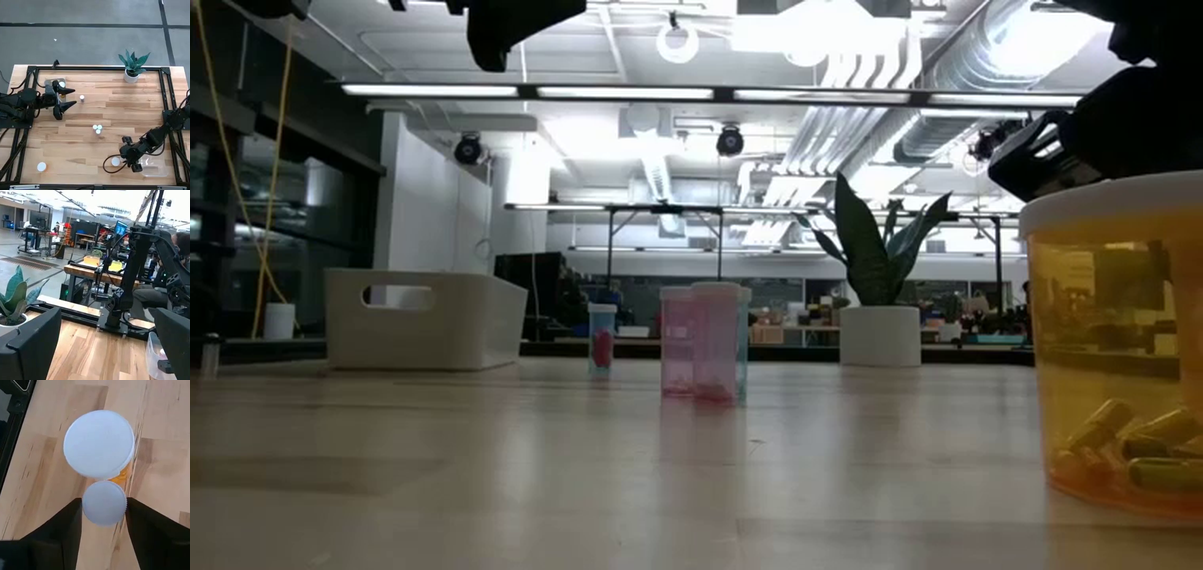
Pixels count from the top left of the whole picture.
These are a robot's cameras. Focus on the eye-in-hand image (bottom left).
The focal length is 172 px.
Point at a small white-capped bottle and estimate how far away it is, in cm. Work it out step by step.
Position in the image: (103, 502)
Edges: (81, 503), (126, 503)
Apparent span = 126 − 81 = 45 px
Actual span ≈ 2.6 cm
Depth = focal length × actual span / apparent span = 172 × 2.6 / 45 = 9.9 cm
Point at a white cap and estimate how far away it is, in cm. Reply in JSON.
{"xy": [98, 443], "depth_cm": 9.8}
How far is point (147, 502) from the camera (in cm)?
15.3
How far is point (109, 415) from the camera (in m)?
0.100
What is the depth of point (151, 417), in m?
0.169
